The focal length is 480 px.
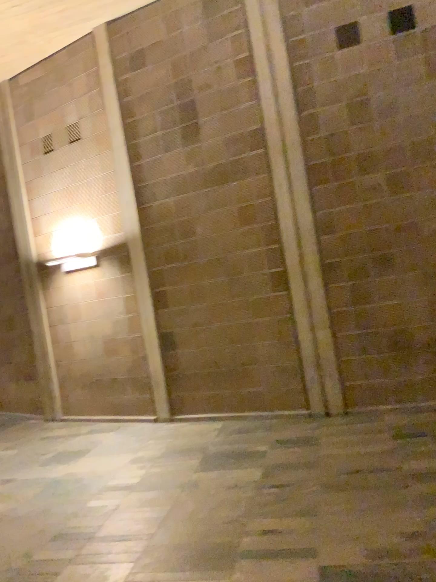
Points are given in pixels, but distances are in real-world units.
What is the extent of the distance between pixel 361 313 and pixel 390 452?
4.89 ft

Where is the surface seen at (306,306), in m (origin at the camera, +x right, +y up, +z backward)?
(0.93, -0.23, -4.98)

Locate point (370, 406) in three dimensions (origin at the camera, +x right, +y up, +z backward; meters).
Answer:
(1.55, -1.23, -4.86)

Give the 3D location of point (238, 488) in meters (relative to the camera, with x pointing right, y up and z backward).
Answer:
(0.16, -1.50, -3.55)

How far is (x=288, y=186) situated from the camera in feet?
16.3

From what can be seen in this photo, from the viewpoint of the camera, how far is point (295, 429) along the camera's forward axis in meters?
4.69

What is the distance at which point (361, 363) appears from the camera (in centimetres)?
488

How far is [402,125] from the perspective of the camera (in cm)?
465

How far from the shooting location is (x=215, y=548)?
2787 mm

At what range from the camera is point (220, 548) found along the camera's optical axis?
2.78 metres

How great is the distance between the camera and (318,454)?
3.96m

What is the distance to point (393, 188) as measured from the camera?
4707mm

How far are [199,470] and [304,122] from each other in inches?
138

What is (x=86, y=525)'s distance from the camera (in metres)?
3.35

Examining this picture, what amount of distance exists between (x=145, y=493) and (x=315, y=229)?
2.93 m

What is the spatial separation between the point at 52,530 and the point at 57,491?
719 millimetres

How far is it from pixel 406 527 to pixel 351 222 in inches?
115

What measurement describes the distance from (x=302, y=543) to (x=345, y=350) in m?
2.50
